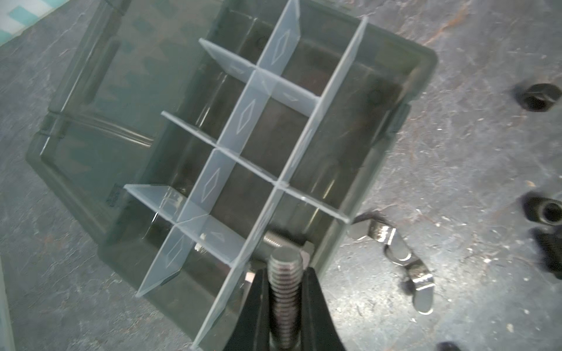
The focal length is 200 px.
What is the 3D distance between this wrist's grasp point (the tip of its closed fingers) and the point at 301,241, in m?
0.116

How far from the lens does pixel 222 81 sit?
0.231 meters

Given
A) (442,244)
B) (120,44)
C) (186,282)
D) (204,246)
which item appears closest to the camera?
(204,246)

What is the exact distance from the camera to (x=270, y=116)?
0.221 m

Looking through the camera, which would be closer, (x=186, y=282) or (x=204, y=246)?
(x=204, y=246)

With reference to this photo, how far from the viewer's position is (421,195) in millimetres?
193

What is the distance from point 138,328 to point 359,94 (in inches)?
14.14

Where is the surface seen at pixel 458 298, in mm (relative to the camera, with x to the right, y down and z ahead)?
(160, 112, 181)

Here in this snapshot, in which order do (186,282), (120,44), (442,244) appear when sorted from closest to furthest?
(442,244)
(186,282)
(120,44)

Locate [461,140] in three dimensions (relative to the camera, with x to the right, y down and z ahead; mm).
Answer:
(172, -26, 190)

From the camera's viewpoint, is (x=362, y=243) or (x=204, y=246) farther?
(x=362, y=243)

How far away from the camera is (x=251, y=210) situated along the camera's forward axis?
21.9cm

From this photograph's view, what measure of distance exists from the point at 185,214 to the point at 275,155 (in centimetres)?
10.4

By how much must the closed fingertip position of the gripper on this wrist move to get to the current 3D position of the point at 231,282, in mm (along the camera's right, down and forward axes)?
(-48, 47, 86)

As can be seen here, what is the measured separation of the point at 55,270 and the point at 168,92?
26.9 cm

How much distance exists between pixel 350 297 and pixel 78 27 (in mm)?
491

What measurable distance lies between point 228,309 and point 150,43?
325mm

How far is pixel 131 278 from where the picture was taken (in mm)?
186

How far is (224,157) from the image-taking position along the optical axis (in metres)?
0.194

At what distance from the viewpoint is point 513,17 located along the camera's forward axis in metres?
0.190

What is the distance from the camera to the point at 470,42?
0.641 feet

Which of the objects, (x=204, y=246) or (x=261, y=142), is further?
(x=261, y=142)

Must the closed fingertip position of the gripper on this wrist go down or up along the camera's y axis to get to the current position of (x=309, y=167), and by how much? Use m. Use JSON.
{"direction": "up", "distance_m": 0.053}

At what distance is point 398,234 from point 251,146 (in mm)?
169

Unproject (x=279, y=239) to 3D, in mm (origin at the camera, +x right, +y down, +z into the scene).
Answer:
(-6, 66, 196)

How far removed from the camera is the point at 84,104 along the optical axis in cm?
27.0

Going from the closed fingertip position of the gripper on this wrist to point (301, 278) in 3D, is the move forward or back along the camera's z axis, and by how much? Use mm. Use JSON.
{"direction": "back", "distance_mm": 18}
